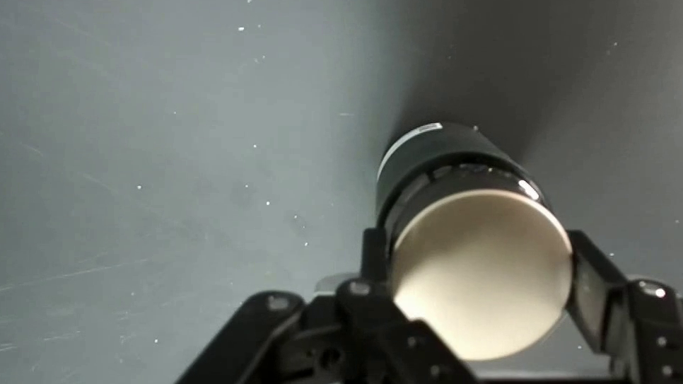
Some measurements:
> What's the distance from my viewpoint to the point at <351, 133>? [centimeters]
25.9cm
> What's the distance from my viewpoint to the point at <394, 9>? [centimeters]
24.1cm
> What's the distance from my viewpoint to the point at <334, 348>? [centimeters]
11.6cm
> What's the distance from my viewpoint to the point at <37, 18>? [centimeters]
25.6cm
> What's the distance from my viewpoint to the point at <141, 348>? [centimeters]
30.3cm
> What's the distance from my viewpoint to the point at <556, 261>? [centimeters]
14.6cm
